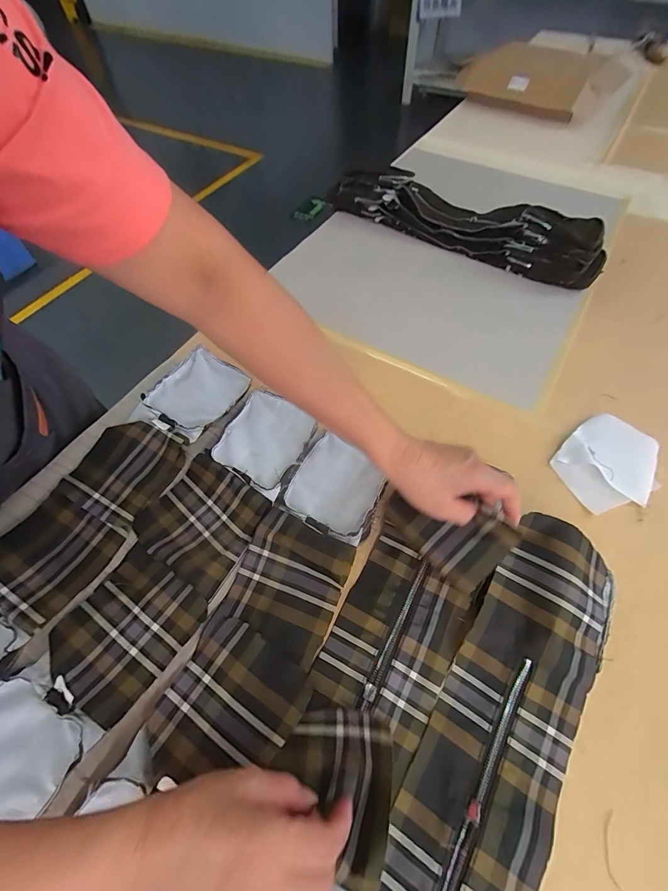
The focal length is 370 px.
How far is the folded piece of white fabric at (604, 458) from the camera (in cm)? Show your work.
Edge pixels: (549, 464), (657, 464)
Physical size ≈ 14.3 cm
Size in the image = 657 − 549 = 108 px
Depth = focal length × physical size / size in the image = 370 × 14.3 / 108 = 49.0 cm
